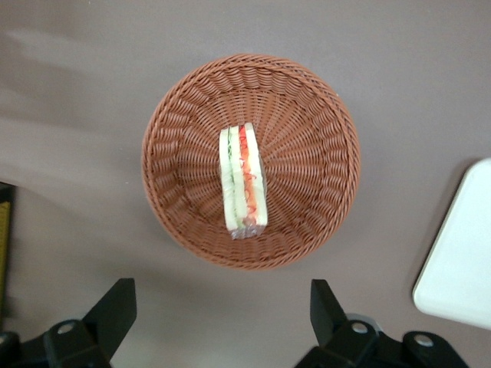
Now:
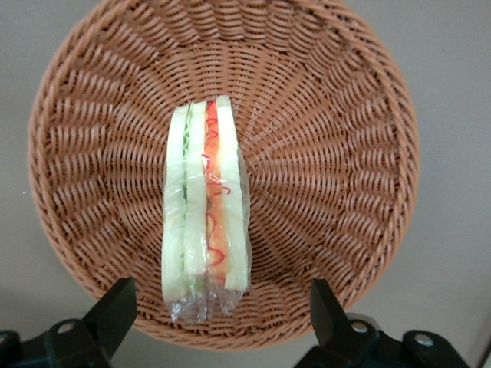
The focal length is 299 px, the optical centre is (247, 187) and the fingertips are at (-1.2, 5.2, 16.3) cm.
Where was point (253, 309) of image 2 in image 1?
[268, 247]
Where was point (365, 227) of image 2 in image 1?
[333, 195]
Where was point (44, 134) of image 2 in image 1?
[151, 149]
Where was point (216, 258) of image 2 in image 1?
[251, 210]
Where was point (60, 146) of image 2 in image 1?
[157, 154]
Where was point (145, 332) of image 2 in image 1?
[207, 261]
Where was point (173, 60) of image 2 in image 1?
[218, 101]
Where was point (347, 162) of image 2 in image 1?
[323, 158]
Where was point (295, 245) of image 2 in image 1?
[293, 209]
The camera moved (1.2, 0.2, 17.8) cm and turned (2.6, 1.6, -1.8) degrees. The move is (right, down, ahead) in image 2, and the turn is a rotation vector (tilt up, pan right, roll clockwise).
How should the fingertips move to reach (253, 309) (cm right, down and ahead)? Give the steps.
In image 1: (268, 247)
Lens distortion: small
With the camera's turn undone = (268, 247) rotated by (-2.6, -1.6, 1.8) degrees = (258, 262)
Parallax in y = 262 - 309 = -47 px
Pixels from centre = 262 - 187 = 75 px
Depth = (focal length * move down - pixels from centre * move ahead) / parallax = (299 * 0.2 - 75 * 17.8) / (-47) = (59.8 - 1335) / (-47) = -1275.2 / (-47) = 27.1 cm
Right of the camera = (x - centre x) * depth / focal length = (253 - 247) * 27.1 / 299 = 0.5 cm
Down from the camera = (y - centre y) * depth / focal length = (309 - 187) * 27.1 / 299 = 11.1 cm
From the fingertips = (right, down, depth) - fingertips = (0.5, 11.1, 27.1) - (-1.2, 5.2, 16.3) = (1.7, 5.9, 10.8) cm
Between the fingers? no
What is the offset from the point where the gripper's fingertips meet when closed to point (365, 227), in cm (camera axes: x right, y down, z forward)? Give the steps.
In image 1: (333, 195)
Lens distortion: small
With the camera's turn undone = (333, 195) rotated by (-2.6, -1.6, 1.8) degrees = (324, 211)
Parallax in x = 324 - 365 = -41 px
Pixels from centre = 324 - 247 = 77 px
Depth = (focal length * move right - pixels from centre * move ahead) / parallax = (299 * 1.2 - 77 * 17.8) / (-41) = (358.8 - 1370.6) / (-41) = -1011.8 / (-41) = 24.7 cm
Right of the camera = (x - centre x) * depth / focal length = (365 - 247) * 24.7 / 299 = 9.7 cm
Down from the camera = (y - centre y) * depth / focal length = (227 - 187) * 24.7 / 299 = 3.3 cm
From the fingertips = (right, down, depth) - fingertips = (9.7, 3.3, 24.7) - (-1.2, 5.2, 16.3) = (10.9, -1.9, 8.4) cm
Between the fingers? no
